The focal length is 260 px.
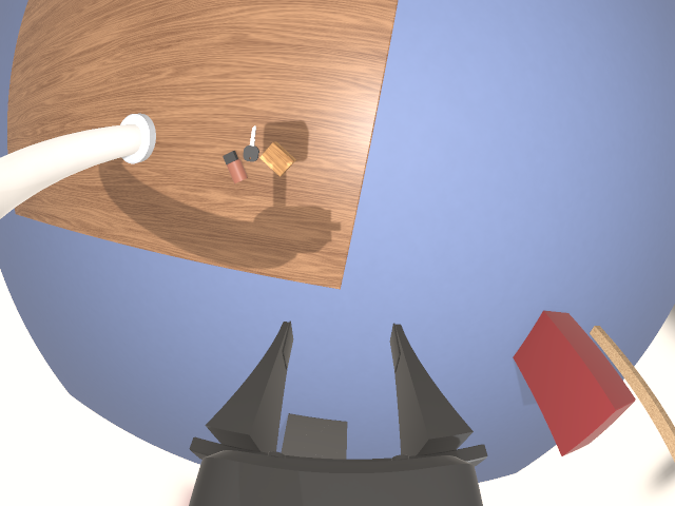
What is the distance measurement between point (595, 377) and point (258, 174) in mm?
1550

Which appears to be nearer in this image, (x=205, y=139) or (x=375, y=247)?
(x=205, y=139)

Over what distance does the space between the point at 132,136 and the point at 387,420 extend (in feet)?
7.06

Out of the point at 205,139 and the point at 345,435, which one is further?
the point at 345,435

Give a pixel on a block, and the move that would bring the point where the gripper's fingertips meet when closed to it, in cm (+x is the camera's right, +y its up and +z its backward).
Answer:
[277, 158], offset (-8.5, 17.0, -21.5)

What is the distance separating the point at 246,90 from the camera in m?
0.32

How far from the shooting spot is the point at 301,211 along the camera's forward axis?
1.305 ft

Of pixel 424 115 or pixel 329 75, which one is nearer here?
pixel 329 75

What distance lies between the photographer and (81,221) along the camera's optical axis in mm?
418

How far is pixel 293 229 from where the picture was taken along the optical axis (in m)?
0.41

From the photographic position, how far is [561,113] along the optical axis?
30.28 inches

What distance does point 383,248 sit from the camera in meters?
1.10

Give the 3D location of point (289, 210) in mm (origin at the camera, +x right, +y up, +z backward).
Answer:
(-74, 66, -398)

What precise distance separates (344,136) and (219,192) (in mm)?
213

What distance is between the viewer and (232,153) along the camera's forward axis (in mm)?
344

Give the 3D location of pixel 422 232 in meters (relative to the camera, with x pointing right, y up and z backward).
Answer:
(0.355, 0.086, -1.062)

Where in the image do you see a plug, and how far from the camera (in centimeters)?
[234,167], 35.1 centimeters

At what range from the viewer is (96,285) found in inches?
51.47

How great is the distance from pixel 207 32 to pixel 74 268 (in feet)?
6.79

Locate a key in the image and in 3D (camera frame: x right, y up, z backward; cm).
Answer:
[251,149], at (-12.7, 15.3, -35.4)
